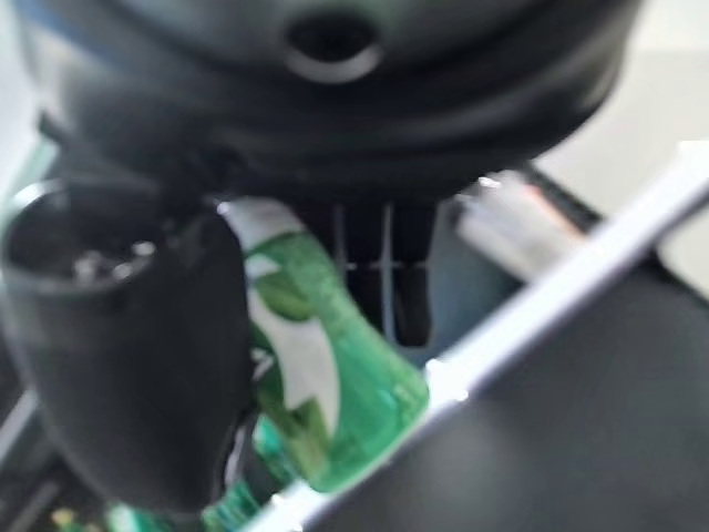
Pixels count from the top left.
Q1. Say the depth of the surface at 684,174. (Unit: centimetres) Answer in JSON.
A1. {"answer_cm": 22.1}

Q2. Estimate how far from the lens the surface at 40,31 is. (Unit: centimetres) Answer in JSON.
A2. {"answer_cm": 4.2}

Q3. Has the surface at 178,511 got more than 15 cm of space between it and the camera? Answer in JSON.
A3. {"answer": false}

